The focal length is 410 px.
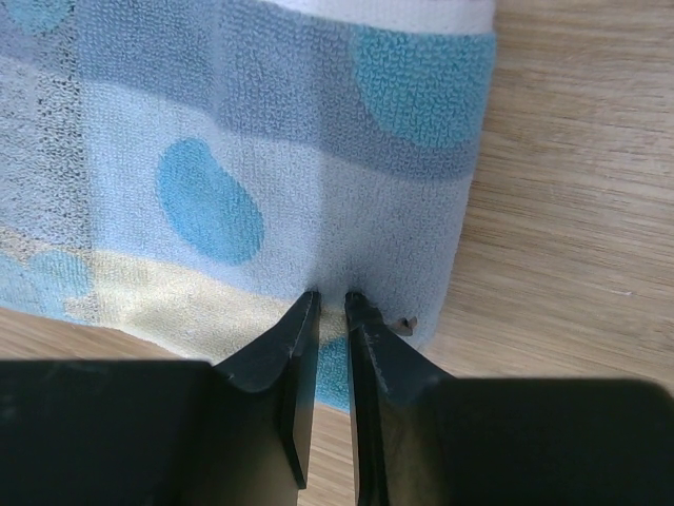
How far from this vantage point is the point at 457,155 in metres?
0.11

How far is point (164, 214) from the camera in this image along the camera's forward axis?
145mm

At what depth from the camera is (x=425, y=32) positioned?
0.10 m

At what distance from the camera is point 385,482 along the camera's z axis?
6.5 cm

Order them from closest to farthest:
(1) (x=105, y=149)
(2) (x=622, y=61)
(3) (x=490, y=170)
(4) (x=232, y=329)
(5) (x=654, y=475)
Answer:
(5) (x=654, y=475) → (2) (x=622, y=61) → (3) (x=490, y=170) → (1) (x=105, y=149) → (4) (x=232, y=329)

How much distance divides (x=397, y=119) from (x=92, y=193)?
0.11m

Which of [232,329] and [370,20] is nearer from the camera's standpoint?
[370,20]

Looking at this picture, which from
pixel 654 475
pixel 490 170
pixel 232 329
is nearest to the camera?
pixel 654 475

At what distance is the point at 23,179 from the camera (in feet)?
0.50

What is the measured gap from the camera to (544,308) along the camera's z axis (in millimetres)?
130

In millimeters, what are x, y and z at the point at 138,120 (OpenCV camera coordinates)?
(-64, -42, 130)

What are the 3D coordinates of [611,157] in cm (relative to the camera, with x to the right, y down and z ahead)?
(6.9, -2.4, 10.3)

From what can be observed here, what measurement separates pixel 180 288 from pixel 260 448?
11.7 centimetres

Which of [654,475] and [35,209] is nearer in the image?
[654,475]

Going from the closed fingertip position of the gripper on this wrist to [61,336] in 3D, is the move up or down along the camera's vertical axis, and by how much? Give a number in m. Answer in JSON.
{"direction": "down", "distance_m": 0.034}

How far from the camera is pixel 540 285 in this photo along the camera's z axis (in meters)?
0.13

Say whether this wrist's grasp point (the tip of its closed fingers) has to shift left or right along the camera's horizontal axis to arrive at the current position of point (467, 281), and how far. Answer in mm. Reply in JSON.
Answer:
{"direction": "right", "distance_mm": 45}

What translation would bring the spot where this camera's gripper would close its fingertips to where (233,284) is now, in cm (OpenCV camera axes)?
(-3.6, -0.7, 0.1)

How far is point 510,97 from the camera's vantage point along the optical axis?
105 mm

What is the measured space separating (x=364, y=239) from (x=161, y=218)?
7.5cm

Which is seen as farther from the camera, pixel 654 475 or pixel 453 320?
pixel 453 320

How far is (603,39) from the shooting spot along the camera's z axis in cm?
9.3

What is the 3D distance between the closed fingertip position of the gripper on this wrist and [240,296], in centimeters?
3.4

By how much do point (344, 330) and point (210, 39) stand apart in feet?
0.32

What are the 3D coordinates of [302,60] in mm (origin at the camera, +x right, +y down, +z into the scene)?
(-9, -49, 105)

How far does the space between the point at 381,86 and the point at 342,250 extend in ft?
0.16

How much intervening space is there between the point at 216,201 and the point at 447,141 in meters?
0.07
